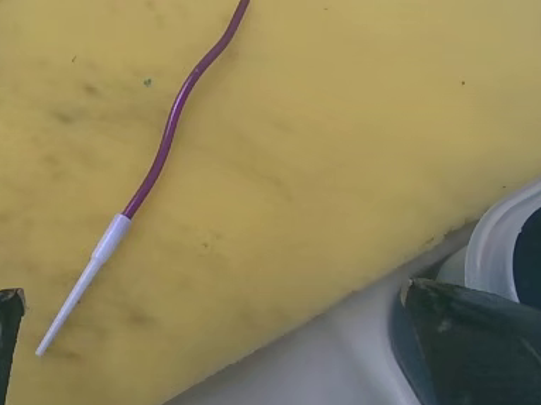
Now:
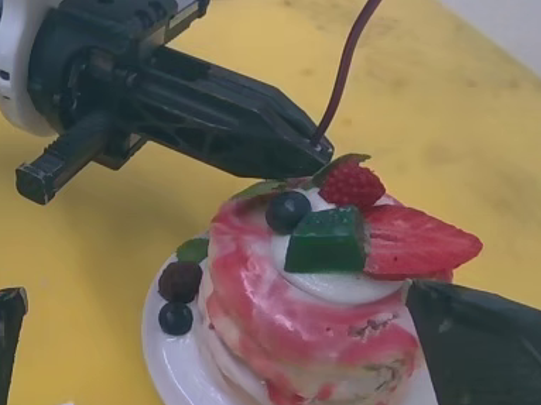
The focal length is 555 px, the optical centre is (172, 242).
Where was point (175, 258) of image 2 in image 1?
out of view
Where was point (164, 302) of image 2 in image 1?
out of view
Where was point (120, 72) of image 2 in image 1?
out of view
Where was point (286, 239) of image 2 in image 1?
out of view
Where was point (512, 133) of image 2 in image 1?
out of view
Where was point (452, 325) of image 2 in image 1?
on the gripper
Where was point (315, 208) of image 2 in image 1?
out of view
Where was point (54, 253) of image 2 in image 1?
out of view
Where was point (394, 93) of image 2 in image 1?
out of view
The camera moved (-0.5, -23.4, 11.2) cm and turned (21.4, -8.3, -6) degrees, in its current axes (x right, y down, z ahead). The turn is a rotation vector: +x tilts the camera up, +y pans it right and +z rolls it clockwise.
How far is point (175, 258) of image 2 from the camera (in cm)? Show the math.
Match in image 1: out of view, so can't triangulate
Depth ≈ 23.9 cm
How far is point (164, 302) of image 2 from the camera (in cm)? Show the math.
Match in image 1: out of view, so can't triangulate
Depth ≈ 22.8 cm
